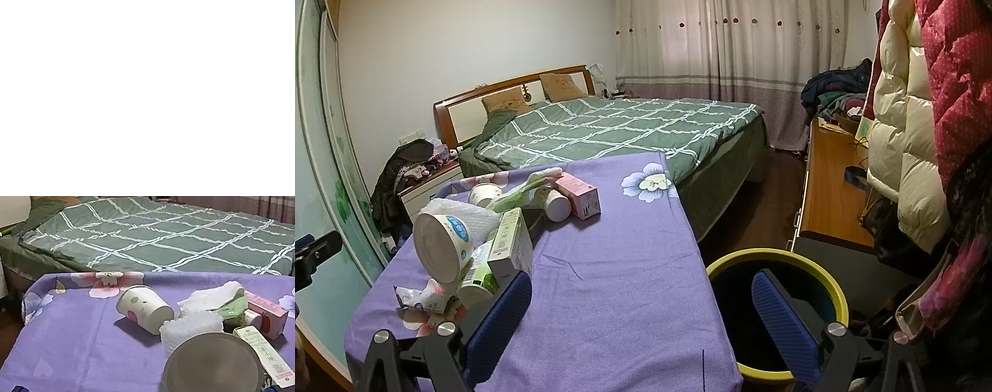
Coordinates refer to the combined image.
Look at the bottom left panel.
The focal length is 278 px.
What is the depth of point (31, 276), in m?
1.65
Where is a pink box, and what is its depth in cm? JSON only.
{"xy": [269, 313], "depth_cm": 43.8}
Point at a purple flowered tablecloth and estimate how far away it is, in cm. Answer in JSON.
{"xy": [64, 360], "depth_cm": 41.5}
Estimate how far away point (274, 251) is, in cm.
137.7
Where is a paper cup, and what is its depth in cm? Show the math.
Pixel: (143, 308)
Edge pixels: (135, 323), (156, 293)
Size in the image = √((156 − 135)² + (323 − 293)²) = 37 px
True size ≈ 6.3 cm
Depth = focal length × true size / size in the image = 278 × 6.3 / 37 = 47.3 cm
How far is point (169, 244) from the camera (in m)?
1.52
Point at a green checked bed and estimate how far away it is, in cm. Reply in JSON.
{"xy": [168, 239], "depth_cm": 162.5}
